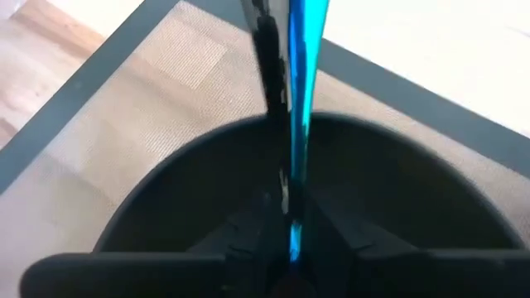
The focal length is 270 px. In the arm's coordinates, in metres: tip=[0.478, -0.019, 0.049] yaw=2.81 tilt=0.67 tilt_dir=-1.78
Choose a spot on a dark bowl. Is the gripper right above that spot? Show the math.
Dark bowl: pixel (149, 206)
Where the gripper would land: (289, 196)
Offset right in the picture ~ -0.053 m
Offset up in the picture ~ -0.006 m
Picture right, in the arm's axes = (cos(yaw), sin(yaw)) = (cos(2.81), sin(2.81)) = (-0.946, 0.326)
Picture up, in the arm's axes = (-sin(yaw), cos(yaw)) = (-0.326, -0.946)
Move = offset right * picture right + offset up * picture up = -0.053 * (-0.946, 0.326) + (-0.006) * (-0.326, -0.946) = (0.052, -0.012) m
New position = tip + move = (0.478, -0.019) + (0.052, -0.012) = (0.530, -0.031) m
Length of the move = sqrt(0.052**2 + (-0.012)**2) = 0.053 m
Lined up (within 0.02 m)? 0.053 >= 0.02, so no
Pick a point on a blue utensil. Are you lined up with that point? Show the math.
Blue utensil: pixel (296, 124)
Where the gripper would land: (289, 196)
Offset right in the picture ~ 0.003 m
Offset up in the picture ~ 0.022 m
Picture right, in the arm's axes = (cos(yaw), sin(yaw)) = (cos(2.81), sin(2.81)) = (-0.946, 0.326)
Picture up, in the arm's axes = (-sin(yaw), cos(yaw)) = (-0.326, -0.946)
Move = offset right * picture right + offset up * picture up = 0.003 * (-0.946, 0.326) + 0.022 * (-0.326, -0.946) = (-0.010, -0.020) m
New position = tip + move = (0.478, -0.019) + (-0.010, -0.020) = (0.468, -0.039) m
Length of the move = sqrt((-0.010)**2 + (-0.020)**2) = 0.022 m
Lined up (within 0.02 m)? 0.022 >= 0.02, so no
